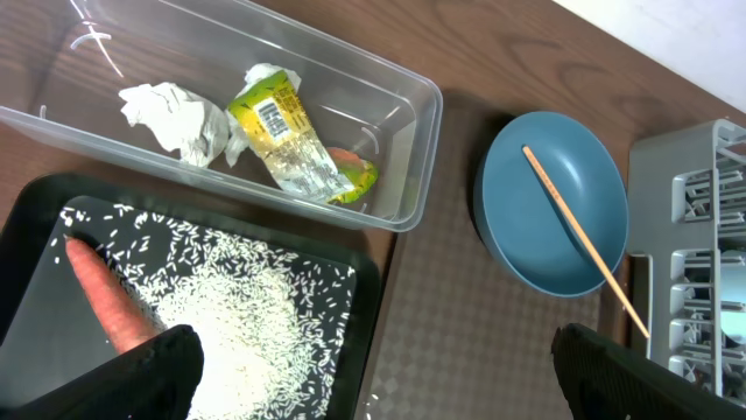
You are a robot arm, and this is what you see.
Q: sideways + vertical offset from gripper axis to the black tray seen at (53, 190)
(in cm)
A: Shift 25.3 centimeters to the left and 4.3 centimeters down.
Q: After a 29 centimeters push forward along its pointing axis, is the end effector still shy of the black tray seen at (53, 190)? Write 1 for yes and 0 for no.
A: 0
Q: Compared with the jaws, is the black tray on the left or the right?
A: Left, judging by the image.
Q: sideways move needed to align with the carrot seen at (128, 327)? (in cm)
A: About 18.5 centimeters to the left.
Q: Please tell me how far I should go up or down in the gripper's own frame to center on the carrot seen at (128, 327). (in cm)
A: The gripper's vertical error to the carrot seen at (128, 327), expressed in its own frame, is 13.0 centimeters down.
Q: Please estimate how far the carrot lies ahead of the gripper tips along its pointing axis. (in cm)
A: Estimated 14.3 centimeters.
